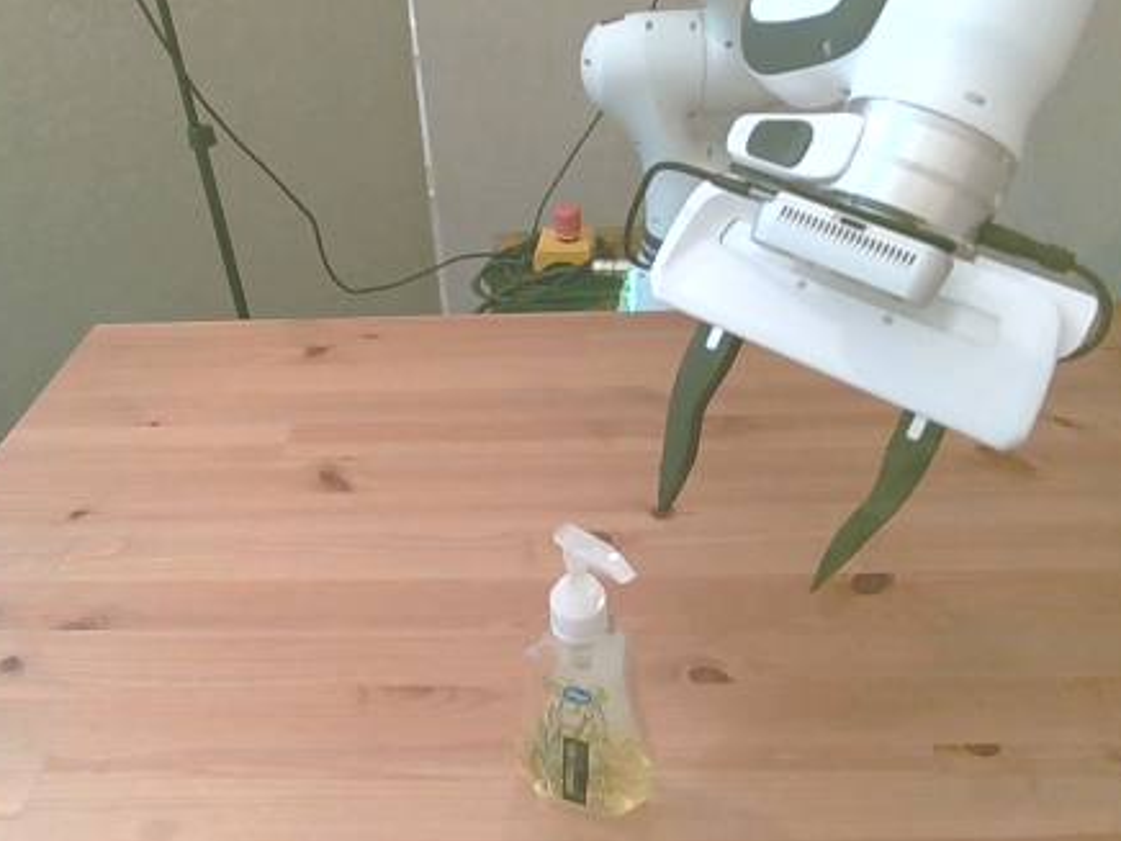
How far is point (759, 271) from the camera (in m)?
0.50
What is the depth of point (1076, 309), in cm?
45.0
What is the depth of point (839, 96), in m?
0.53
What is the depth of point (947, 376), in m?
0.46
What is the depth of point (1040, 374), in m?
0.44
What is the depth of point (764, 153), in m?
0.49
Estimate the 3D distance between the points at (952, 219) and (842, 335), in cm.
7.1
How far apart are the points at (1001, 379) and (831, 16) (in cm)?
18.9
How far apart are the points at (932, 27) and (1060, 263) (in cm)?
12.0
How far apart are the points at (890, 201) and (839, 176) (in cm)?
2.7
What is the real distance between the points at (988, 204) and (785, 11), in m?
0.14
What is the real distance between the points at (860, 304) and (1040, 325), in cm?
7.7
